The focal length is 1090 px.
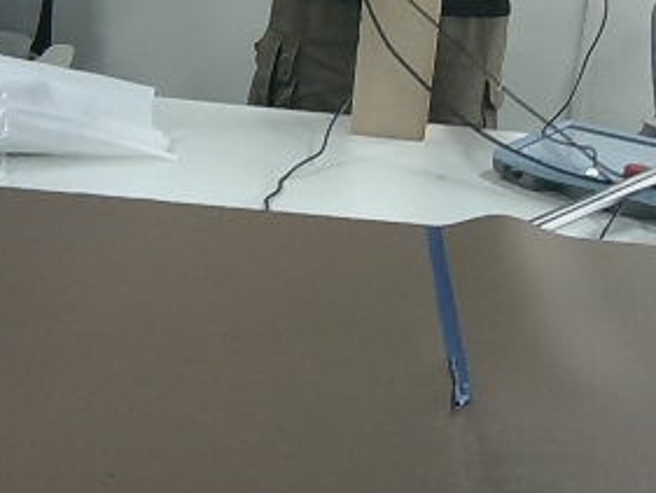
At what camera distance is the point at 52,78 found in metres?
1.169

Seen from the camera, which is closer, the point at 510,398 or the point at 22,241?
the point at 510,398

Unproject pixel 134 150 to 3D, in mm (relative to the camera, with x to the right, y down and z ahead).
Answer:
(-204, -102, 1172)

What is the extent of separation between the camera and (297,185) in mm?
1128

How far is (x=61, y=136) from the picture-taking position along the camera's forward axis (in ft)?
3.718

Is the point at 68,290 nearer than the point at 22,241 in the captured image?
Yes

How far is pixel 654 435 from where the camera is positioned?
494 millimetres

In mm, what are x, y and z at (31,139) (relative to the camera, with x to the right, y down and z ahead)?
(-297, -109, 1123)

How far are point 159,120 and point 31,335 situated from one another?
0.802 m

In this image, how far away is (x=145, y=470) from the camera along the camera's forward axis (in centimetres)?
44.5

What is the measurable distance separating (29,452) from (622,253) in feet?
1.366

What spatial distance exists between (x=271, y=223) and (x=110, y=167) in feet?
1.516

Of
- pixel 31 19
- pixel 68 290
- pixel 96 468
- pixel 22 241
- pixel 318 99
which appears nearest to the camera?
pixel 96 468

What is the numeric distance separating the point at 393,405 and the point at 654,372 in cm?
14.7

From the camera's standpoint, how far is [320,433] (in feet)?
1.572

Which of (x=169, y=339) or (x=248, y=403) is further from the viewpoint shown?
(x=169, y=339)

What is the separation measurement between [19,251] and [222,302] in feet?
0.424

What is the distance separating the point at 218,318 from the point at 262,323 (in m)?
0.023

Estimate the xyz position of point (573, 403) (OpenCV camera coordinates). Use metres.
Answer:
(0.117, 0.075, 0.517)

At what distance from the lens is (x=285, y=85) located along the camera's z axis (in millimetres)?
1720

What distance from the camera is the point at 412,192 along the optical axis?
3.755 ft

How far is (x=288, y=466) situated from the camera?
45.4 cm

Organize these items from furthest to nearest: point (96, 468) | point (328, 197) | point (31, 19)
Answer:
point (31, 19) > point (328, 197) > point (96, 468)
